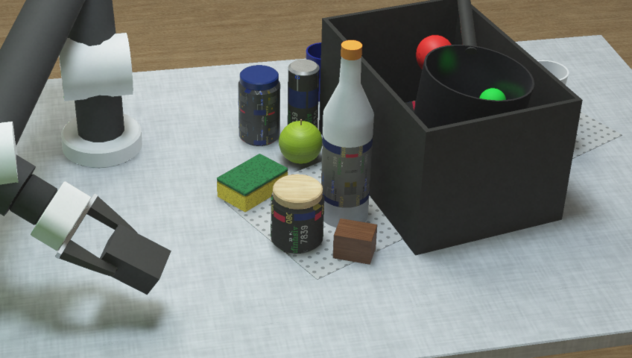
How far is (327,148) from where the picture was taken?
69.89 inches

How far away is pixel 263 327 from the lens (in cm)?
164.9

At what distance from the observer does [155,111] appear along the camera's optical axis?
212.2 centimetres

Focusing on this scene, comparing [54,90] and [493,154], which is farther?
[54,90]

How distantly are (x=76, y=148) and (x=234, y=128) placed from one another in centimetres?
28.4

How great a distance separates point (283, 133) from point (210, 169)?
0.14 m

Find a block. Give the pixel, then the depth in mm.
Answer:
(136, 259), 1597 mm

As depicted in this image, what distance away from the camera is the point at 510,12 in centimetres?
442.8

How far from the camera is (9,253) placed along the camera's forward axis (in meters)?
1.77

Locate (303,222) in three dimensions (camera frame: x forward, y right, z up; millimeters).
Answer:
(1748, -18, -64)

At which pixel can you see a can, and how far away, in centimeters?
(303, 92), 199.6 centimeters

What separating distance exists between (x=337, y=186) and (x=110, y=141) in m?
0.42

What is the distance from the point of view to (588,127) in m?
2.11

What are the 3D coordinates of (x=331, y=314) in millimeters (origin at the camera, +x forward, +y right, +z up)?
(1674, 22, -192)

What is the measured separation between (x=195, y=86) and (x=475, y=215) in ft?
2.15

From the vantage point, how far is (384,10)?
6.520ft

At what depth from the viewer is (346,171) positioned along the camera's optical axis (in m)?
1.78

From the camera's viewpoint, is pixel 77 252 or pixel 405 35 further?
pixel 405 35

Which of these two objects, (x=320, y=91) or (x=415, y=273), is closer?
(x=415, y=273)
